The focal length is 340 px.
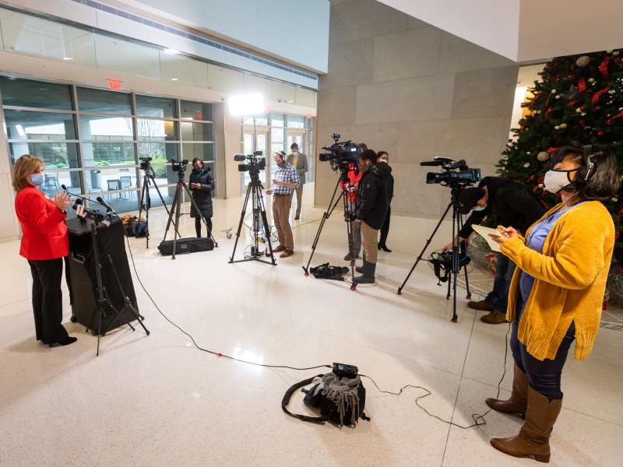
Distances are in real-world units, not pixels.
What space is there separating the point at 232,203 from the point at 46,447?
8.06 metres

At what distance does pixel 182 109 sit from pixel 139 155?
6.03 ft

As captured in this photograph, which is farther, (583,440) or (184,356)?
(184,356)

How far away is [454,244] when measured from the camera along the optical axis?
3.19 m

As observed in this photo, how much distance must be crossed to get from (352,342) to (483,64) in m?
6.64

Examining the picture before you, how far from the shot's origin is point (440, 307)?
348 cm

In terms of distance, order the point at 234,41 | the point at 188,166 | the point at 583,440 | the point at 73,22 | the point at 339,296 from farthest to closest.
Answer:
the point at 188,166 > the point at 234,41 > the point at 73,22 > the point at 339,296 > the point at 583,440

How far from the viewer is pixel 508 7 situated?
2006mm

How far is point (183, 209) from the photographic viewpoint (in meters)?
8.75

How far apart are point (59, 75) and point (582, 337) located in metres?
7.66

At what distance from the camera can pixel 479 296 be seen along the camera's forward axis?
376cm

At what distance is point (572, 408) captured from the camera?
210cm

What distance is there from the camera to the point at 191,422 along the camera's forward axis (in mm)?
1941

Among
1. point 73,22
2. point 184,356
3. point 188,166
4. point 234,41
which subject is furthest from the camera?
point 188,166

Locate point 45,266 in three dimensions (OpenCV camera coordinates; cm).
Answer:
(-197, 25, 249)

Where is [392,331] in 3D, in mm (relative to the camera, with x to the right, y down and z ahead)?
(719, 872, 2996)

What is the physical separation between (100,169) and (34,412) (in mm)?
6700

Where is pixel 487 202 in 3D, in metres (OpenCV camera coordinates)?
(1.49, -0.26, 2.84)

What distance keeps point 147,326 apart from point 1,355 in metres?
1.00

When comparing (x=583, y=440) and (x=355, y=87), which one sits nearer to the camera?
(x=583, y=440)

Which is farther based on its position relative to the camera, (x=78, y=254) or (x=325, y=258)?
(x=325, y=258)

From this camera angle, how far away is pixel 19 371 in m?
2.36

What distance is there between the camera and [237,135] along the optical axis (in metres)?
10.4
